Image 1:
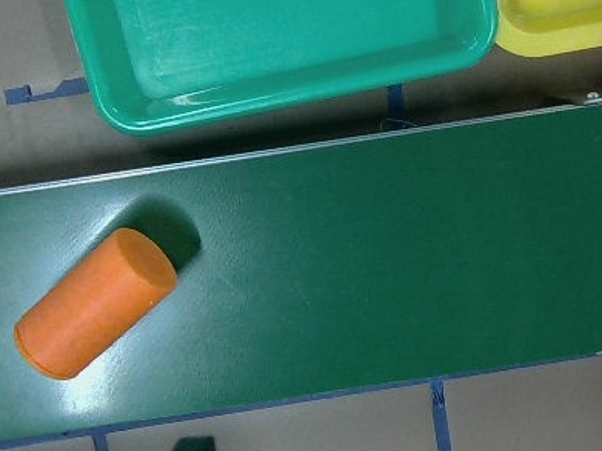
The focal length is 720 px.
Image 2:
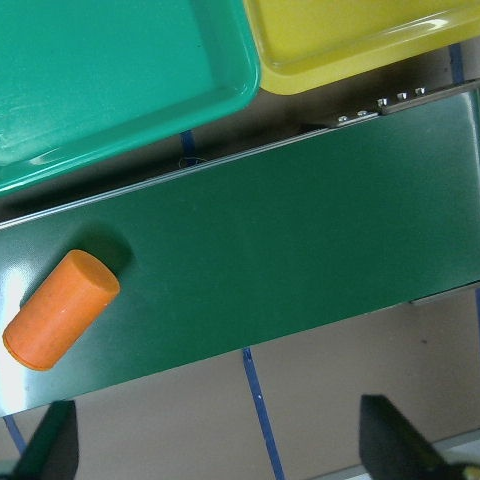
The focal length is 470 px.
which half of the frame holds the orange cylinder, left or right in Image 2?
left

